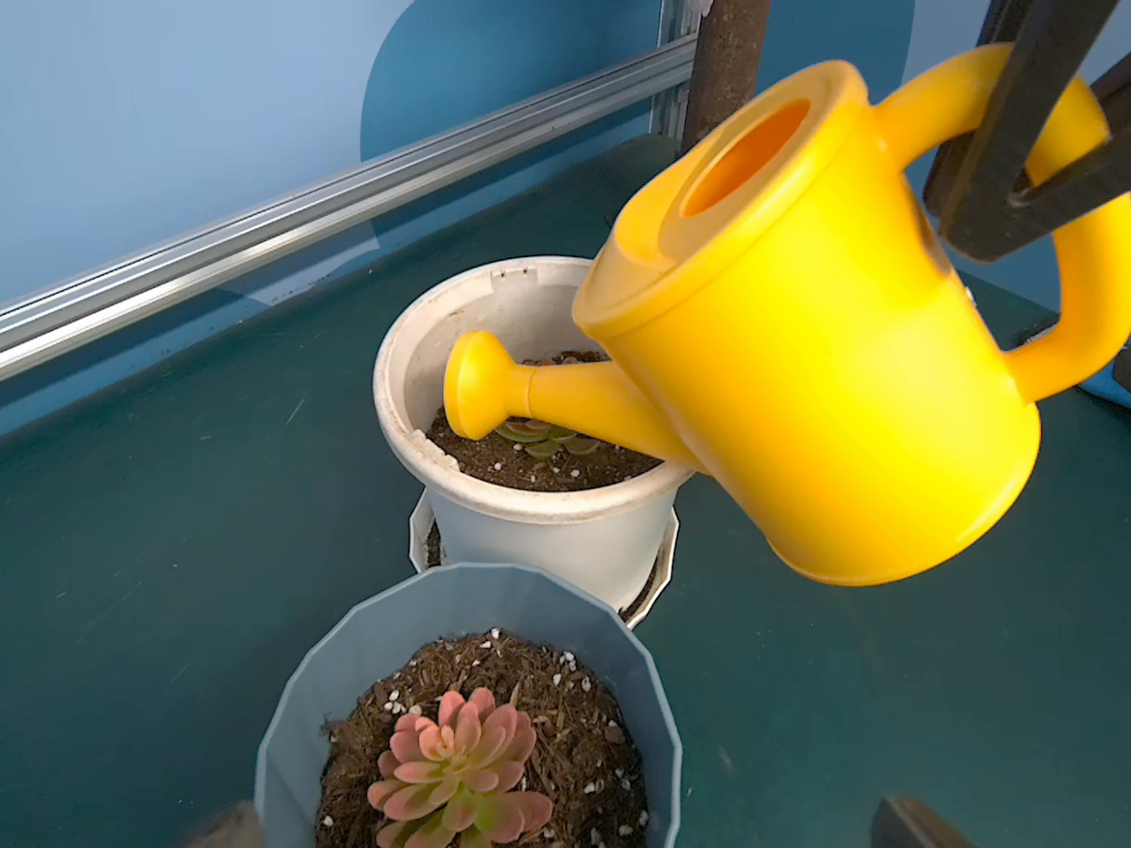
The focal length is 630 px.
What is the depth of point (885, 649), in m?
0.36
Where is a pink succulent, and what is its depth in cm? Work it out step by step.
Pixel: (453, 760)
Opposite edges: (389, 744), (543, 826)
Span in pixels = sqrt((543 - 389)^2 + (826 - 744)^2) = 174 px
True span ≈ 6.1 cm
Distance from the camera = focal length * true span / span in pixels = 630 * 6.1 / 174 = 22.1 cm
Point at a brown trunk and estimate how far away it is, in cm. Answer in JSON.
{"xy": [734, 27], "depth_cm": 47.0}
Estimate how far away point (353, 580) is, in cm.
37.9
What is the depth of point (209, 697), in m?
0.34
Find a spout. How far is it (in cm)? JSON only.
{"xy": [584, 397], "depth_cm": 23.3}
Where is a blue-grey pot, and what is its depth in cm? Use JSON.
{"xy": [465, 596], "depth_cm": 25.6}
